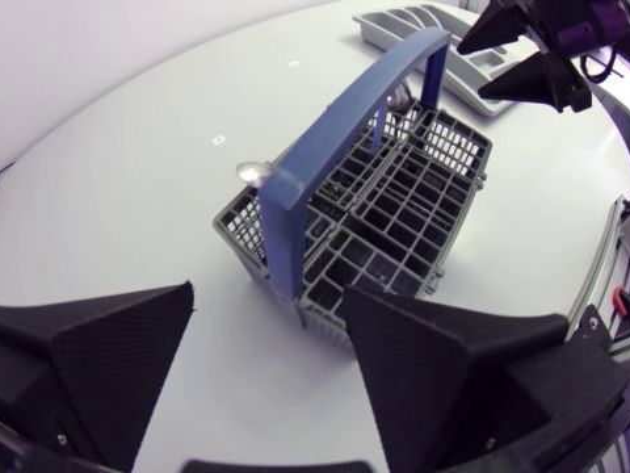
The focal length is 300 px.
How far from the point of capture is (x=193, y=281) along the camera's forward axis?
30.9cm

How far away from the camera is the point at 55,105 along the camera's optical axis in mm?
443

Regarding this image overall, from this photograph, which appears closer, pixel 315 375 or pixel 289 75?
pixel 315 375

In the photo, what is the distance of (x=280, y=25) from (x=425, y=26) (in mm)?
367

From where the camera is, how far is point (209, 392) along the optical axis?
0.836 ft

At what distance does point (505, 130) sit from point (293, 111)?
36.6 cm

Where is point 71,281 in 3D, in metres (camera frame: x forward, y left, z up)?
(0.305, 0.329, -0.071)

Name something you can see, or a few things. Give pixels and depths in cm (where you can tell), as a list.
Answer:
- organizer (394,20): 50.8 cm
- basket (374,210)

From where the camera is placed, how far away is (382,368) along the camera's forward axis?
7.6cm

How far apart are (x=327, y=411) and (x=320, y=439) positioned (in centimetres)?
2.9

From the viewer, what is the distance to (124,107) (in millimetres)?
476

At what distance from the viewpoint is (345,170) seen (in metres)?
0.23

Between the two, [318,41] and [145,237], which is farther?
[318,41]

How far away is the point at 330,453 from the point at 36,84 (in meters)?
0.83

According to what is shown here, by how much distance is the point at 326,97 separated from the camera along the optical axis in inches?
17.61

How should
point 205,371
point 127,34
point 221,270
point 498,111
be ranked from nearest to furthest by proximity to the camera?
point 205,371 → point 221,270 → point 498,111 → point 127,34

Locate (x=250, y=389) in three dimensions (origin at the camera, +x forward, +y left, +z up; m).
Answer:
(0.258, 0.058, -0.150)

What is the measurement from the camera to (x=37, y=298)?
0.29 metres
